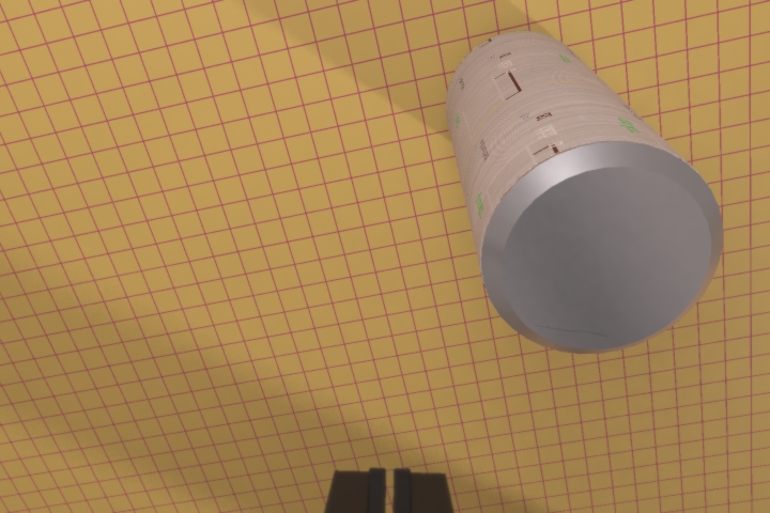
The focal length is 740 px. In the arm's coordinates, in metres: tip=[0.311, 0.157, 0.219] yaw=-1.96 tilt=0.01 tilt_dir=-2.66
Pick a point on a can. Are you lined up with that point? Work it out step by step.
Can: at (575, 200)
Spot straight below the gripper: (391, 83)
Offset right in the picture ≈ 0.038 m
Offset up in the picture ≈ 0.009 m (measured parallel to the ground, though from here the point appears below the landing spot)
Picture right, in the arm's axes = (cos(yaw), sin(yaw)) = (cos(-1.96), sin(-1.96)) = (-0.379, -0.925)
Picture up, in the arm's axes = (-sin(yaw), cos(yaw)) = (0.925, -0.379)
Move = offset right * picture right + offset up * picture up = 0.038 * (-0.379, -0.925) + 0.009 * (0.925, -0.379) = (-0.006, -0.039) m
Target = tip + move = (0.311, 0.157) + (-0.006, -0.039) = (0.305, 0.118) m
Distance to move = sqrt((-0.006)^2 + (-0.039)^2) = 0.039 m
Lined up (within 0.02 m)? 0.039 >= 0.02, so no
